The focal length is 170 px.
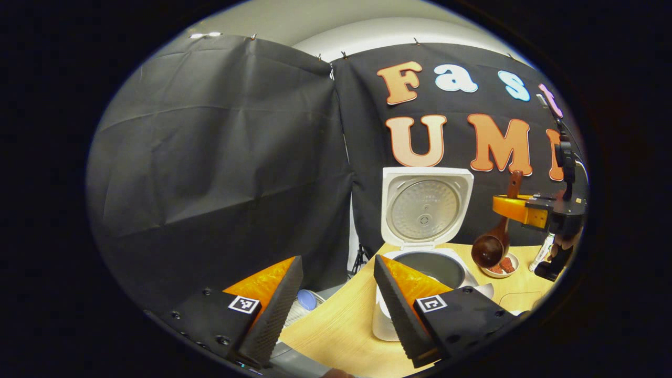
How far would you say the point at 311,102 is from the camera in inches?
31.20

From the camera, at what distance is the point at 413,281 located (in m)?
0.091

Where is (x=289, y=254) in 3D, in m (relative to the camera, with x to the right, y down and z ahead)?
(-0.219, 0.339, 0.726)

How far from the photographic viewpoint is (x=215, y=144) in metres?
0.437

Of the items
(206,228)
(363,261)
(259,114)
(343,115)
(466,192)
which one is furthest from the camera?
(363,261)

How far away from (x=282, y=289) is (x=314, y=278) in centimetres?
102.8

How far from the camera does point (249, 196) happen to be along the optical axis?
54.7 cm

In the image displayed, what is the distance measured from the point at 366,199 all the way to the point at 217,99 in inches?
40.06

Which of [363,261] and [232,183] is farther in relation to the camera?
[363,261]

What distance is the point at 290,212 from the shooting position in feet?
2.338

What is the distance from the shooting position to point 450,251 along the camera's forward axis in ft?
1.249

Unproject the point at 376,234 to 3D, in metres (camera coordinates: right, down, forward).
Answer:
(0.278, 0.334, 1.096)

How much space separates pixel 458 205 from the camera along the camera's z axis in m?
0.351

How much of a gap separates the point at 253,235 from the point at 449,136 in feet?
3.262

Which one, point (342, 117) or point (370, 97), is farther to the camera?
point (342, 117)

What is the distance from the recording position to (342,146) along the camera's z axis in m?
1.013

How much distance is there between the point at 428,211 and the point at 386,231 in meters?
0.129

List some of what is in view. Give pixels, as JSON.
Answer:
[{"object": "small dish", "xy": [501, 267]}]
